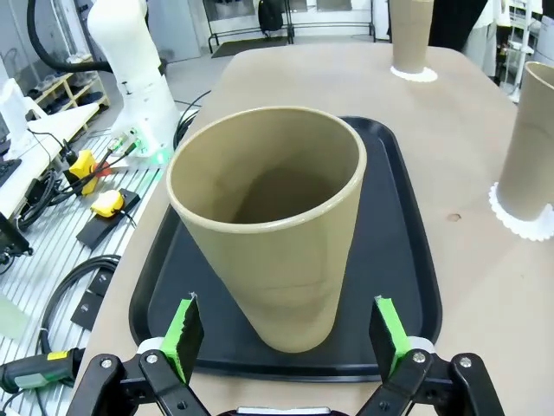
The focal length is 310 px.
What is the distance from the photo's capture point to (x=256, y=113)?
0.159m

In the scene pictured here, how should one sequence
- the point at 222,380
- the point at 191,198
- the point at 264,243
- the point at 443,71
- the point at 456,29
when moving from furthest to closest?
the point at 456,29 > the point at 443,71 > the point at 222,380 > the point at 191,198 > the point at 264,243

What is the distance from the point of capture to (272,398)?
203 millimetres

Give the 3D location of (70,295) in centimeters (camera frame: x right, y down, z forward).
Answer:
(-36.9, 14.2, 45.9)

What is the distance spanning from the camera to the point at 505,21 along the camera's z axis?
4.345 ft

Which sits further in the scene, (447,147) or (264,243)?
(447,147)

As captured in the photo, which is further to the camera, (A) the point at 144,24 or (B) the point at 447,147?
(A) the point at 144,24

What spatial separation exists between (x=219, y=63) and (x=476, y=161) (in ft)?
10.763

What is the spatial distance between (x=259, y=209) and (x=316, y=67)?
0.509 metres

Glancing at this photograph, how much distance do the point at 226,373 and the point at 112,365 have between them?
14.5 cm

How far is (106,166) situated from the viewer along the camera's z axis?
24.22 inches

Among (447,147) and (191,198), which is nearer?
(191,198)

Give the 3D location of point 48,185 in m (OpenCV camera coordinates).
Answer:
(-0.533, -0.069, 0.586)

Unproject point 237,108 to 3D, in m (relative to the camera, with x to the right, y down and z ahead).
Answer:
(-0.068, -0.181, 0.506)

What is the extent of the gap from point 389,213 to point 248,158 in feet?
0.613

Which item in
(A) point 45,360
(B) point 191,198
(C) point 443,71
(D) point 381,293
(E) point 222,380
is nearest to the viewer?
(B) point 191,198

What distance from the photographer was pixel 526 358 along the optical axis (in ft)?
0.591

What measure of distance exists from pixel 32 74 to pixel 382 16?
3626 mm

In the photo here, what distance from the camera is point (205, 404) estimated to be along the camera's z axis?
20.4 cm

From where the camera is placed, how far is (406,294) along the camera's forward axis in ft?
0.794

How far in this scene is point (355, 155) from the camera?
0.133 m

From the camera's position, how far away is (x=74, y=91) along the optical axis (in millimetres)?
2410

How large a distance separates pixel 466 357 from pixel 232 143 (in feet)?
0.478
